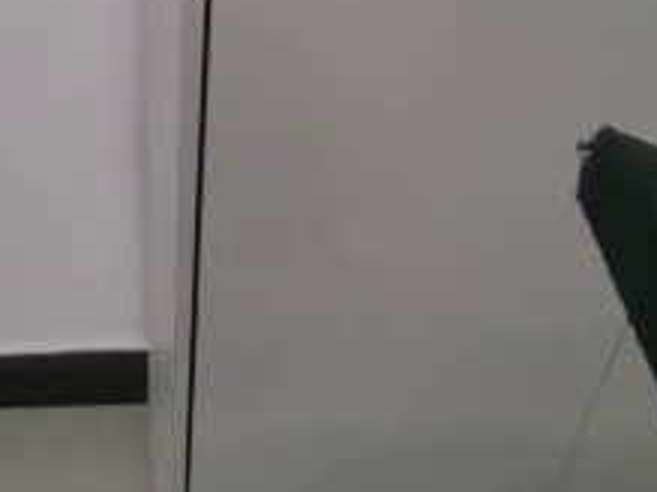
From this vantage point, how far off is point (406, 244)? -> It's about 44.4 cm away.
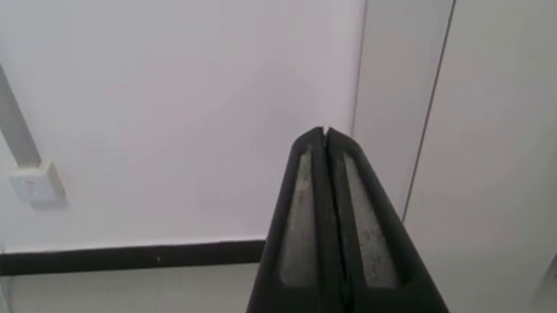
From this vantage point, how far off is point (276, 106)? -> It's about 68.8 cm away.
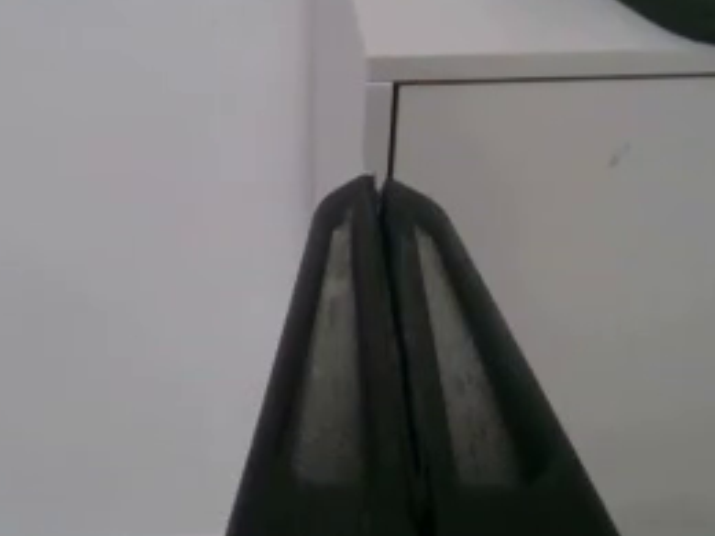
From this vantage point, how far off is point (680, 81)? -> It's about 27.9 cm away.
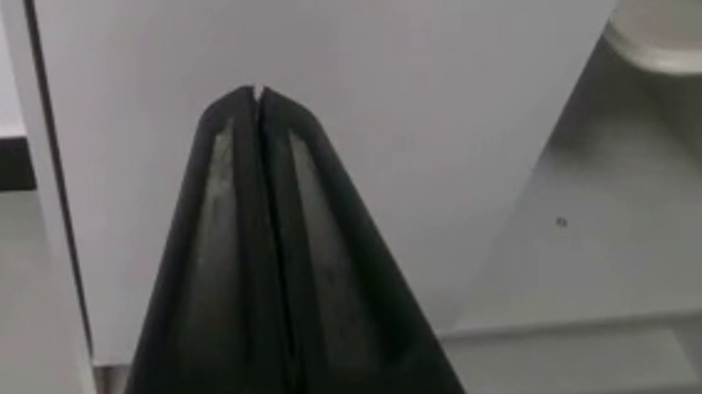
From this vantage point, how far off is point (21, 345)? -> It's about 56.1 cm away.
